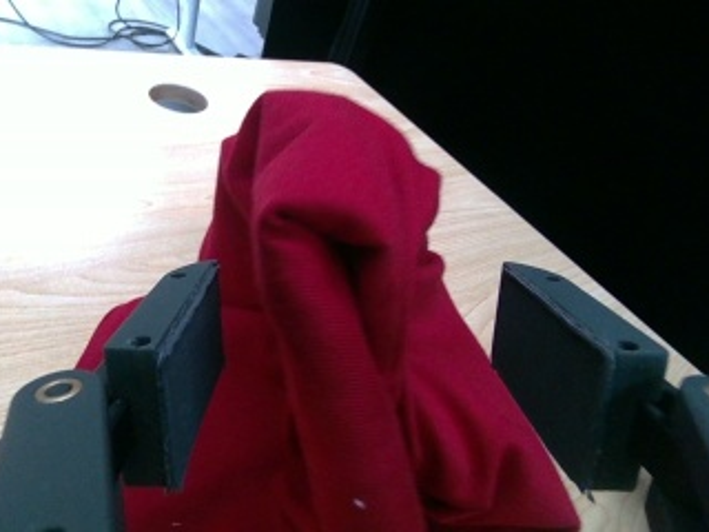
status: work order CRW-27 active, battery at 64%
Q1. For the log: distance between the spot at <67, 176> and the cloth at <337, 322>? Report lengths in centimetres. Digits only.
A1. 27.9

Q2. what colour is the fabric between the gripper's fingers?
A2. deep red

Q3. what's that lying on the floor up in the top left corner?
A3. some dark cables

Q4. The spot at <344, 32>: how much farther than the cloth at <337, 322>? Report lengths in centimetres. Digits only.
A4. 139.7

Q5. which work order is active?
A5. CRW-27

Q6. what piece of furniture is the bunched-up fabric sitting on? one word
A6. table

